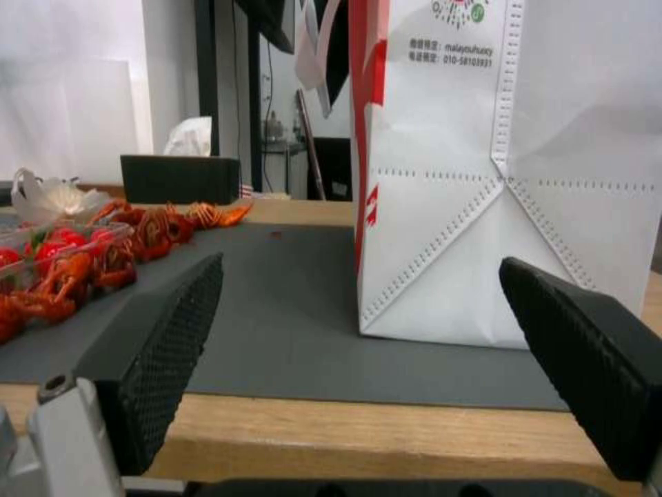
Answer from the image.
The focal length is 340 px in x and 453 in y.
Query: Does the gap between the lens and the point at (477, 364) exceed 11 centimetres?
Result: yep
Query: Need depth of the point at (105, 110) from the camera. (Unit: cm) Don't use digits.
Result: seventy-seven centimetres
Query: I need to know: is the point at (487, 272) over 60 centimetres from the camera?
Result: nope
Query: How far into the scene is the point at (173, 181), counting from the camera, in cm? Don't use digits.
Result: seventy-three centimetres
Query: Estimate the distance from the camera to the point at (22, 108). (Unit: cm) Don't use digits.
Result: eighty-two centimetres
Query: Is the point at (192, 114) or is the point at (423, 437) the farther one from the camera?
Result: the point at (192, 114)
